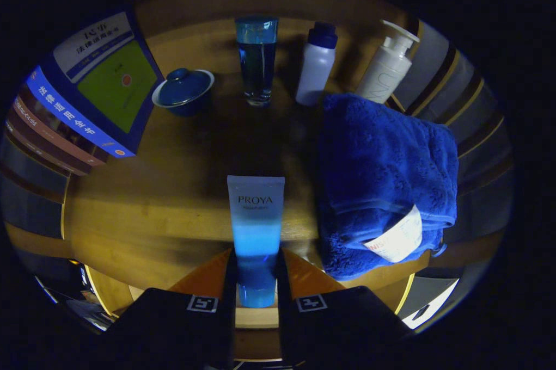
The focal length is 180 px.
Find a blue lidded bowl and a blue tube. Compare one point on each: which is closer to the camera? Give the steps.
Blue lidded bowl: at (183, 90), depth ~ 16.2 cm
Blue tube: at (255, 223), depth ~ 11.1 cm
Compare the depths: 11.1 < 16.2
Closer: blue tube
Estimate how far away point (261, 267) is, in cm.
11.6
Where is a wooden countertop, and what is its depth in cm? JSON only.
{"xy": [162, 207], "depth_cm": 17.1}
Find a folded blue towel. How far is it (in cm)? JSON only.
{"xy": [385, 179], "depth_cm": 10.1}
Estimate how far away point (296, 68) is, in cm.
22.0
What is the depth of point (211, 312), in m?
0.055
